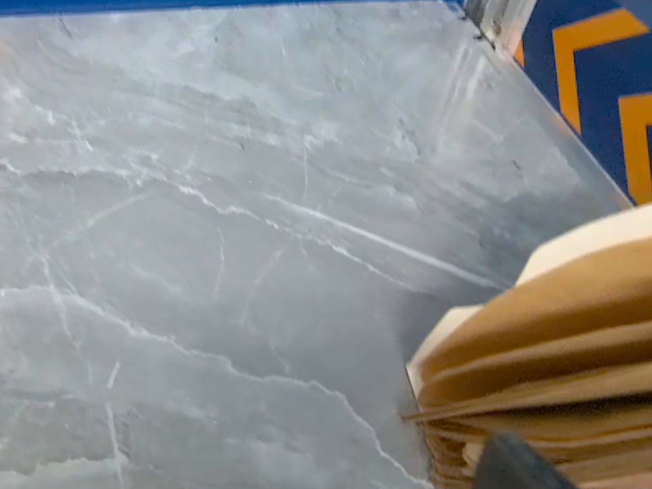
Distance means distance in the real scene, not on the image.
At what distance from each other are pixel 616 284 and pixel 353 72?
23.5 centimetres

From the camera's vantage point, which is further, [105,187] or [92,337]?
[105,187]

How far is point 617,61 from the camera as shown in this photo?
0.455m

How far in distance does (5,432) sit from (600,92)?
442mm

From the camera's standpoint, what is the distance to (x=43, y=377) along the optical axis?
0.253 m

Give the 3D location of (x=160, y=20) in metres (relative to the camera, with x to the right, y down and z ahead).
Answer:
(-0.131, -0.166, 0.433)

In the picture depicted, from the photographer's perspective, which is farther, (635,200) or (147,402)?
(635,200)

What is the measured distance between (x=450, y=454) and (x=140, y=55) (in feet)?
0.993

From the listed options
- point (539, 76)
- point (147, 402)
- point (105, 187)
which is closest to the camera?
point (147, 402)

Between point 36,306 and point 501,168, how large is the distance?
280 millimetres

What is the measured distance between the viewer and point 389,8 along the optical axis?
0.492 meters

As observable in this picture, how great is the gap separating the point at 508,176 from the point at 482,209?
0.114 ft

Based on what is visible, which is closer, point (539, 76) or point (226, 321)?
point (226, 321)

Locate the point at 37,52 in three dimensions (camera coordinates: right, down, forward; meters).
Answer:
(-0.211, -0.130, 0.385)

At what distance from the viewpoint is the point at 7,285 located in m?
0.274

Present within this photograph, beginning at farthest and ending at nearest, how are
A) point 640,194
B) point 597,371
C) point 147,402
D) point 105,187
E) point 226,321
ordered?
1. point 640,194
2. point 105,187
3. point 226,321
4. point 147,402
5. point 597,371

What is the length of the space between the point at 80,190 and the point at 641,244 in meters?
0.260

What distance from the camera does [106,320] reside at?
0.903 feet

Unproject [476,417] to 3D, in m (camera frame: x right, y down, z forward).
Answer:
(0.053, 0.059, 0.262)

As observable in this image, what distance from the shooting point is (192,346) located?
279 millimetres

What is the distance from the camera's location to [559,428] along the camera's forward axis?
9.65 inches

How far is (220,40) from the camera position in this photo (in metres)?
0.430

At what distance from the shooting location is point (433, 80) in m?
0.438
